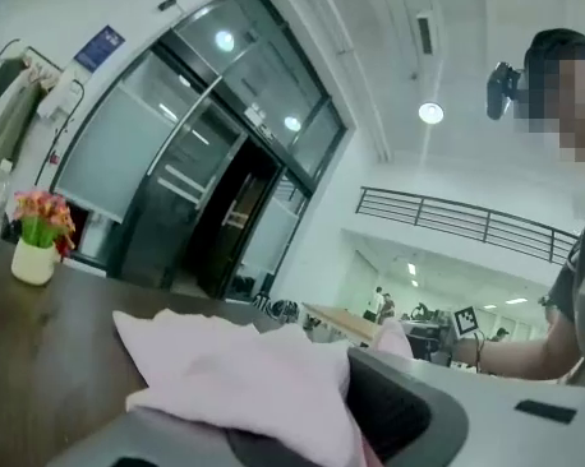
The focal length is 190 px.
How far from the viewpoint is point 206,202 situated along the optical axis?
2627 mm

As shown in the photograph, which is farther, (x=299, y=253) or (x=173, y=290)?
(x=299, y=253)

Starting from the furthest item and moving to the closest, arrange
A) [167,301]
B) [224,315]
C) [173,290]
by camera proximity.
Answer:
[173,290] > [224,315] > [167,301]

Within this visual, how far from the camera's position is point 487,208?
276.1 cm

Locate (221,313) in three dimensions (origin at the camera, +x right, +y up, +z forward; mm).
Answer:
(-287, -304, 724)

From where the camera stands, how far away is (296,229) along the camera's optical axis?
12.893 feet

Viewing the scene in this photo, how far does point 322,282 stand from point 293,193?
2.220 meters

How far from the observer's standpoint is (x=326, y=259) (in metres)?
4.434

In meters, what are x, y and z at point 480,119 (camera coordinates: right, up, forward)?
(3.692, 2.562, 2.542)

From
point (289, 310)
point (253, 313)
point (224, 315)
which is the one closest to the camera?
point (224, 315)

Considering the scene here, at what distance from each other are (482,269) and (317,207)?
3.600m

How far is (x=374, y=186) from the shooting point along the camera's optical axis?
15.442 feet

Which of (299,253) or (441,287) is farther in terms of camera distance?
(441,287)

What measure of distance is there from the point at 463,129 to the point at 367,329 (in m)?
4.710

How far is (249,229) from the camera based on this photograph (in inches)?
125.38

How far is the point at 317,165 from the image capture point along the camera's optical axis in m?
4.125

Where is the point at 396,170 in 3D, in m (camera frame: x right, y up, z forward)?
(2.679, 1.754, 4.552)

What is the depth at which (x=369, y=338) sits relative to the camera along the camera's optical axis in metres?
1.258

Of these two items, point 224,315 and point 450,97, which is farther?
point 450,97

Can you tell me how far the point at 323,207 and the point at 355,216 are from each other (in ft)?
3.493

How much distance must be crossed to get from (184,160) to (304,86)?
261.7 cm

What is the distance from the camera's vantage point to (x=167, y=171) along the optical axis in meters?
2.216

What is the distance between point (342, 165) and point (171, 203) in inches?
130.66
